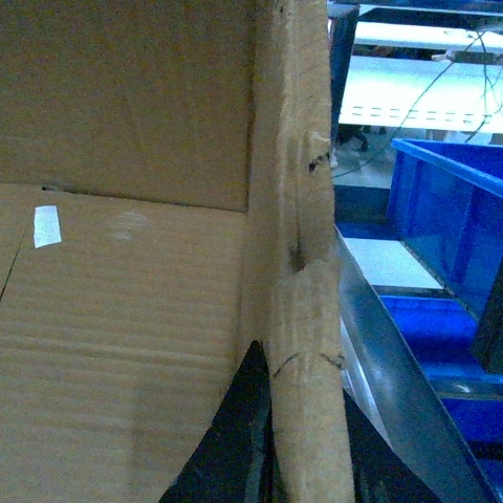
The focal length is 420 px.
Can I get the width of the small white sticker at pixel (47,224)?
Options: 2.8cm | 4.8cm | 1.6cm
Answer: 1.6cm
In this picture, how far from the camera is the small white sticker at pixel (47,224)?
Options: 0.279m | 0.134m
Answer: 0.279m
